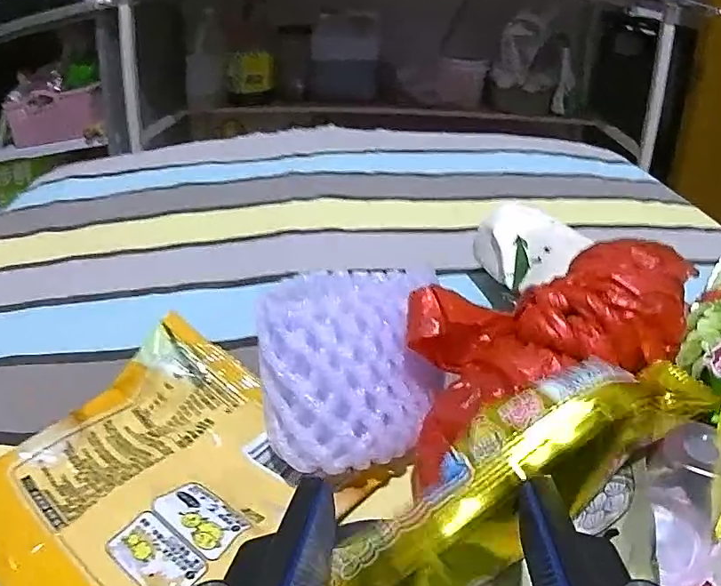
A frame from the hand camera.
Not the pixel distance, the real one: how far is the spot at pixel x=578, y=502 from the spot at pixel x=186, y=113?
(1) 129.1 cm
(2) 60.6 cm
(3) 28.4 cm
1
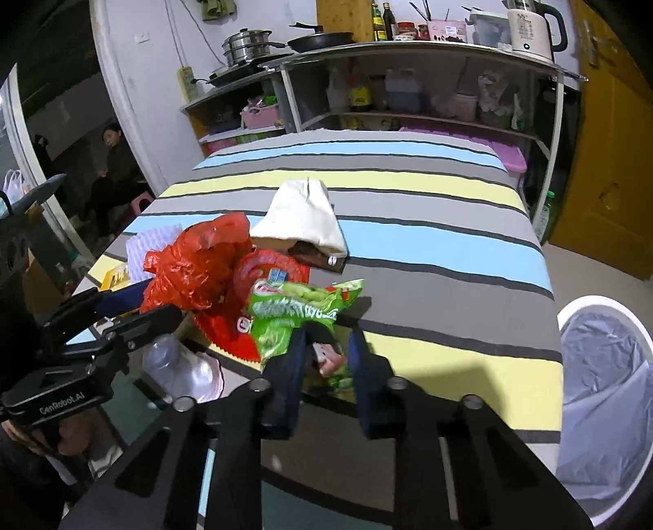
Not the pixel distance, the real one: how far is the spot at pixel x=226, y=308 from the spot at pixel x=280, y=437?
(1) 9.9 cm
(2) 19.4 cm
1
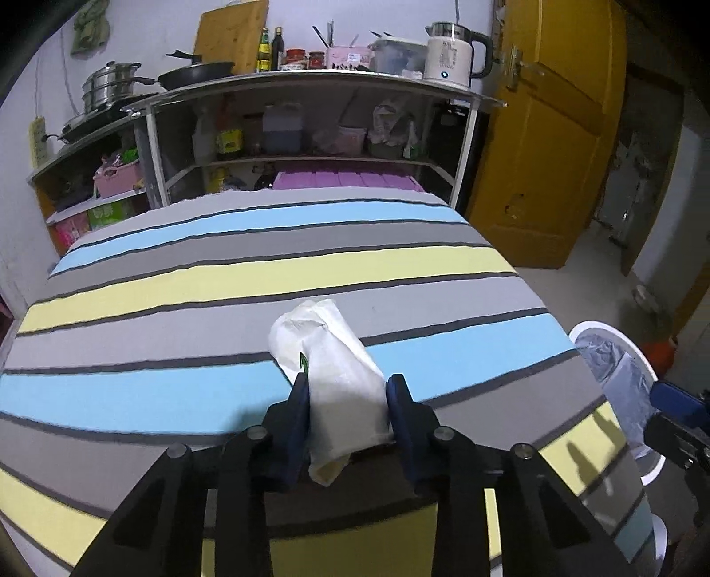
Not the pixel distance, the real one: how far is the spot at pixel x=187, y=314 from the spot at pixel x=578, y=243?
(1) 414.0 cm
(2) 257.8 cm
2
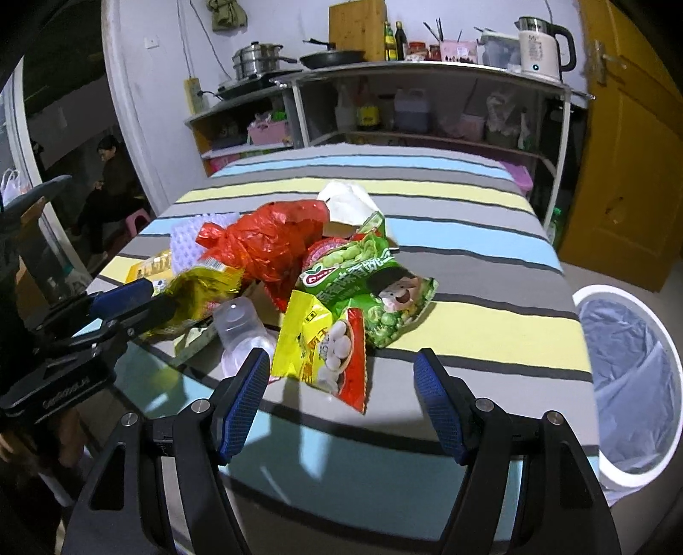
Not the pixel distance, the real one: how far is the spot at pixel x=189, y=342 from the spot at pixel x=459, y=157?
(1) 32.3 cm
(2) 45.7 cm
2
